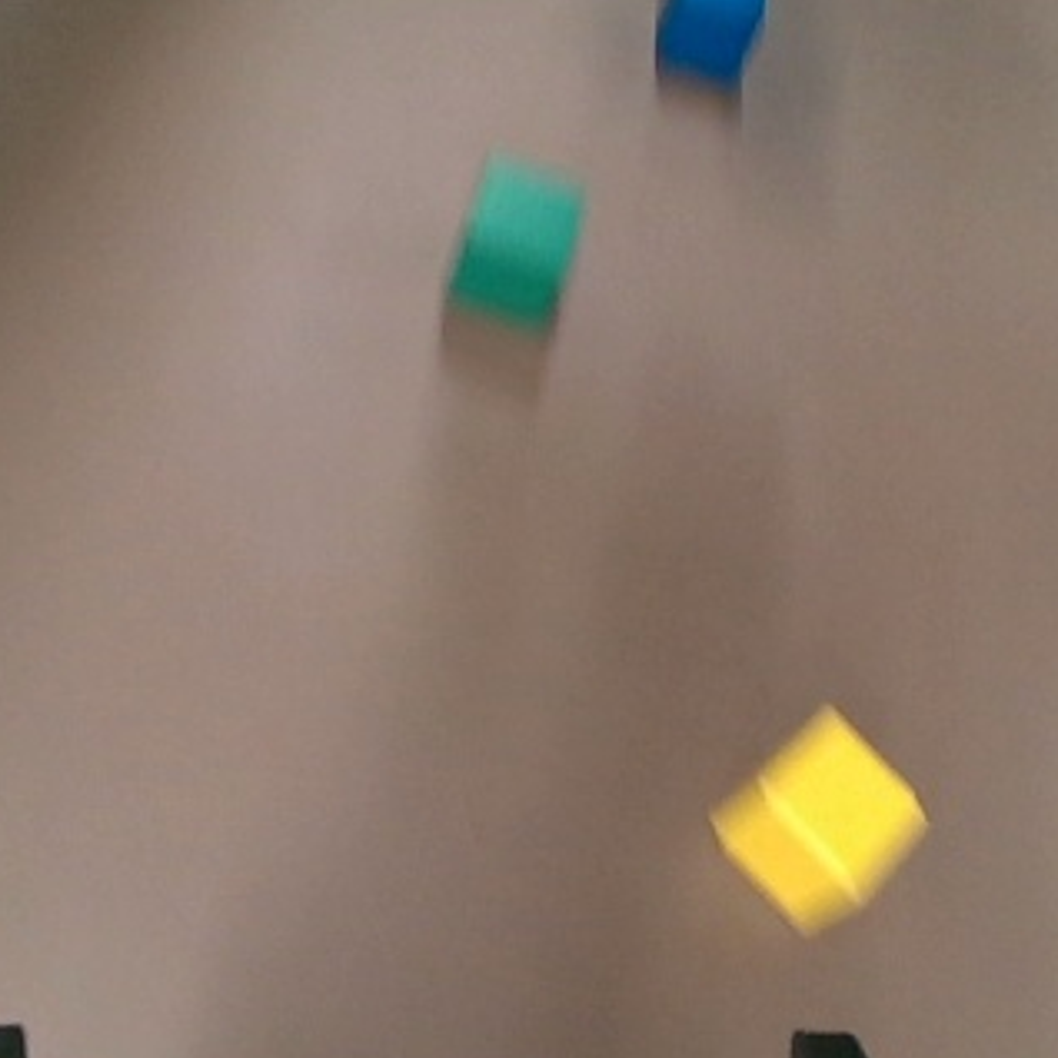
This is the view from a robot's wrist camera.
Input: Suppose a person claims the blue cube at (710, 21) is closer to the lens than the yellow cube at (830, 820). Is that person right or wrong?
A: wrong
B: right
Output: A: wrong
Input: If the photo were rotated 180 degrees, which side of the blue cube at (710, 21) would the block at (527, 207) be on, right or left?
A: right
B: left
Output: A: right
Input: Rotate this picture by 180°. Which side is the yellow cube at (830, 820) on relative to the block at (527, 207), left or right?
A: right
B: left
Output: B: left
